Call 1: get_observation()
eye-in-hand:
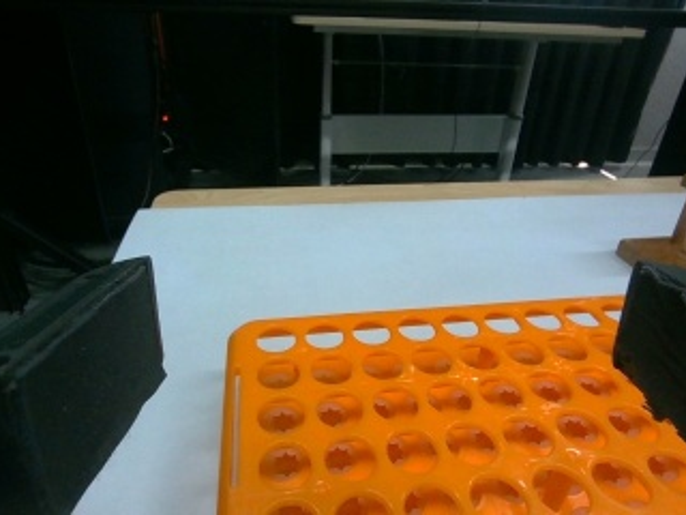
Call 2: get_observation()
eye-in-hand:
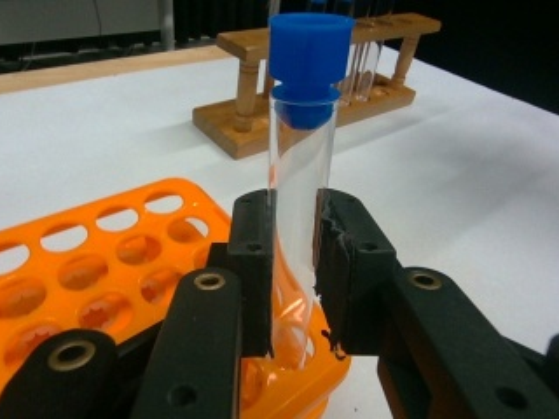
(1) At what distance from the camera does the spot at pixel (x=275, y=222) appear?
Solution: 7.9 cm
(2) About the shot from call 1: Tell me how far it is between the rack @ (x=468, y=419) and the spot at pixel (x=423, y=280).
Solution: 18.4 cm
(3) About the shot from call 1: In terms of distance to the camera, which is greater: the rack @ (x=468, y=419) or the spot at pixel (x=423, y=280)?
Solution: the spot at pixel (x=423, y=280)
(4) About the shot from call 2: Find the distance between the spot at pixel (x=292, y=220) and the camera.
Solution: 7.7 cm
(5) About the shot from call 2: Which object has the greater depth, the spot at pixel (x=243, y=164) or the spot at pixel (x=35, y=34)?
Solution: the spot at pixel (x=35, y=34)
